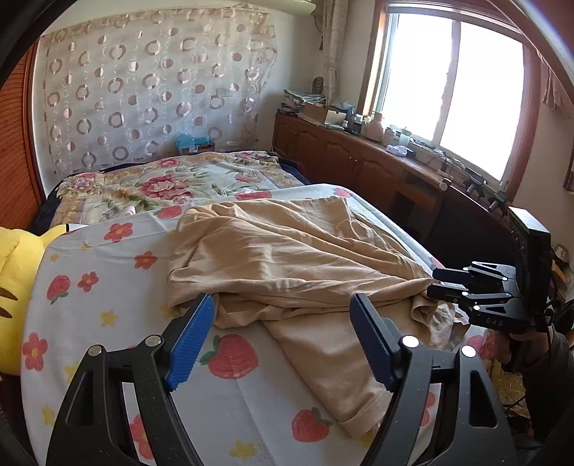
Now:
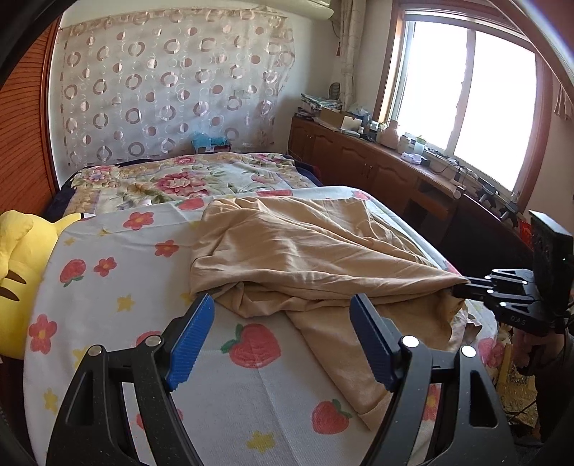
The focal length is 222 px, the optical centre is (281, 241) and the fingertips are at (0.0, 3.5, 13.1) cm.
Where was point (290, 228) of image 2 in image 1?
[264, 234]
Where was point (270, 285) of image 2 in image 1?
[246, 294]
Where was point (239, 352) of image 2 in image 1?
[217, 363]
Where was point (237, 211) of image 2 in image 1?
[211, 219]
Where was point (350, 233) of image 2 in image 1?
[329, 235]
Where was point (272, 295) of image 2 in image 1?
[248, 304]
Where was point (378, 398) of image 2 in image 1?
[359, 405]
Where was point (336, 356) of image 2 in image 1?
[313, 365]
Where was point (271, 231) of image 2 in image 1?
[244, 238]
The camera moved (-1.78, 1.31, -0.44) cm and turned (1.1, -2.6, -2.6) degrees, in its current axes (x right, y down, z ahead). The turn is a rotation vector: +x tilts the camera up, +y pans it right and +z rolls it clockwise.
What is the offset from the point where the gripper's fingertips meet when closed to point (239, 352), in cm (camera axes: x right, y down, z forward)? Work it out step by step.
Match in image 1: (217, 363)
Lens distortion: too large to triangulate
Depth by eye ≈ 18.1 cm
Right of the camera ≈ -3.8 cm
Down from the camera ≈ 10.1 cm
From the fingertips = (right, down, depth) − fingertips = (-3.8, 10.1, 18.1) − (0.0, 3.5, 13.1) = (-3.8, 6.6, 5.0) cm
If I closed now, would that point be between the fingertips? no
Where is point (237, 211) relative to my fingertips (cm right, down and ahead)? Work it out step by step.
Match in image 1: (211, 219)
Lens distortion: too large to triangulate
Depth by eye ≈ 30.5 cm
Right of the camera = (x − centre x) × depth ÷ focal length = (237 − 281) × 30.5 ÷ 222 = -6.0 cm
Down from the camera = (y − centre y) × depth ÷ focal length = (211 − 241) × 30.5 ÷ 222 = -4.1 cm
From the fingertips = (right, down, depth) − fingertips = (-6.0, -4.1, 30.5) − (0.0, 3.5, 13.1) = (-6.0, -7.6, 17.4) cm
If I closed now, would that point be between the fingertips? no
